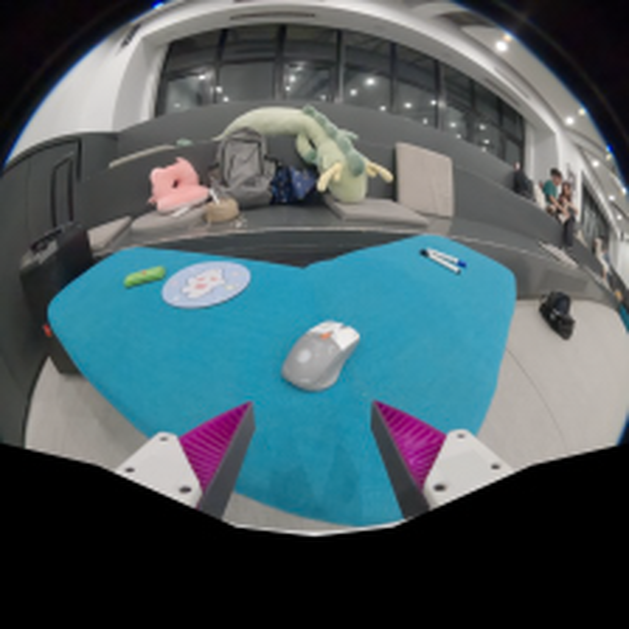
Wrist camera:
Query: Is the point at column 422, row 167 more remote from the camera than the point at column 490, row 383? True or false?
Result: true
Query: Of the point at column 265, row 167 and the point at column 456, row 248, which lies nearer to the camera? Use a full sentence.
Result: Of the point at column 265, row 167 and the point at column 456, row 248, the shallower in depth is the point at column 456, row 248.
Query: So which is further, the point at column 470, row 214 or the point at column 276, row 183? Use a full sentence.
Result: Between the point at column 470, row 214 and the point at column 276, row 183, the one lying at greater depth is the point at column 470, row 214.
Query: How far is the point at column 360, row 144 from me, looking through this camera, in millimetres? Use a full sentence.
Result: Looking through the camera, the point at column 360, row 144 is about 1188 millimetres away.
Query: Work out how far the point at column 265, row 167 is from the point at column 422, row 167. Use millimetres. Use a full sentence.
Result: The point at column 265, row 167 and the point at column 422, row 167 are 986 millimetres apart.
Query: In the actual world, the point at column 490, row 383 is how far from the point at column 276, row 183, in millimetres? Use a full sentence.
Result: As the crow flies, the point at column 490, row 383 to the point at column 276, row 183 is 1218 millimetres.
